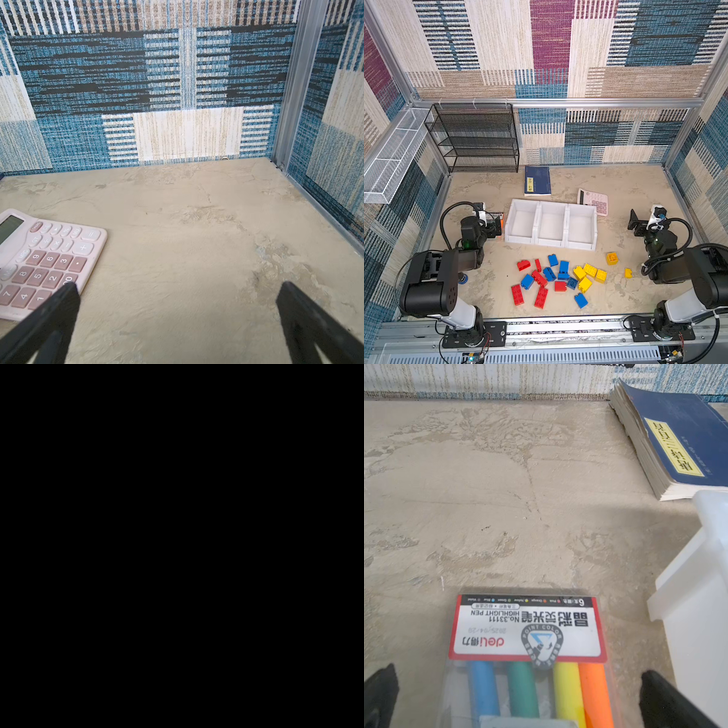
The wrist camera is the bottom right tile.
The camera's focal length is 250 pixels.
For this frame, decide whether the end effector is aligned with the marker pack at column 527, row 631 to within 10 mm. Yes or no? no
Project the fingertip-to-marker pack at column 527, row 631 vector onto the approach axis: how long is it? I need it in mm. about 52 mm
